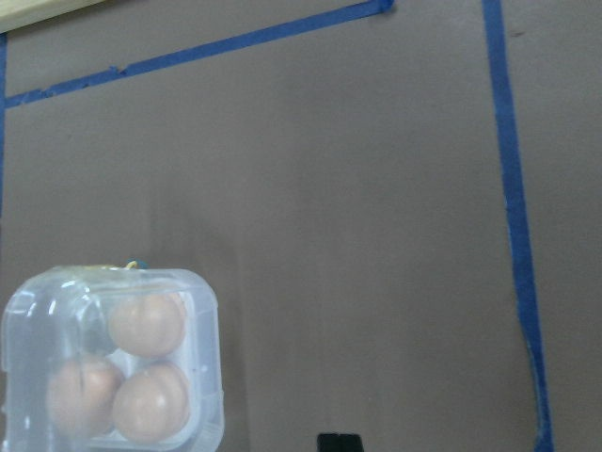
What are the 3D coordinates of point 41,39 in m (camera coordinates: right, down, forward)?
(-0.220, -0.157, 0.366)

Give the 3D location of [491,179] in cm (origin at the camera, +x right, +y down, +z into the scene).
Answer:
(10.4, -2.5, 24.0)

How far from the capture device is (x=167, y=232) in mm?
305

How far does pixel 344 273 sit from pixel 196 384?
11.0 cm

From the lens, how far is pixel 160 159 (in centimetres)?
31.4

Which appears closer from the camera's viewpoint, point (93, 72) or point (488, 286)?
point (488, 286)

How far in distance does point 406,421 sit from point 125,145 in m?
0.267

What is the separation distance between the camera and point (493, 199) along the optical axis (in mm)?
239

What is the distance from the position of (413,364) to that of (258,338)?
0.096 m

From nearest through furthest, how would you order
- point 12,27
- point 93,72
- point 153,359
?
point 153,359
point 93,72
point 12,27

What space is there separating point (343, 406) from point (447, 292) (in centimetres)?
8.9

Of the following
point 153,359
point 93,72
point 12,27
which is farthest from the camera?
point 12,27

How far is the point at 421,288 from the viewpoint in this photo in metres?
0.246

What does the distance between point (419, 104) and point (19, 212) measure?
12.69 inches

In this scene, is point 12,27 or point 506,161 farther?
point 12,27

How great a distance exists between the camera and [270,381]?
0.884 ft

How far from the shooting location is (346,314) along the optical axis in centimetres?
25.9

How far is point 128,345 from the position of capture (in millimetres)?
258

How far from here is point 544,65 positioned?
237mm

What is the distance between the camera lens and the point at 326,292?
0.867 feet

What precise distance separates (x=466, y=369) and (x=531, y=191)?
0.334ft

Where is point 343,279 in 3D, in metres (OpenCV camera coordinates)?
(0.025, 0.033, 0.262)

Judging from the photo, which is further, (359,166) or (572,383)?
(359,166)
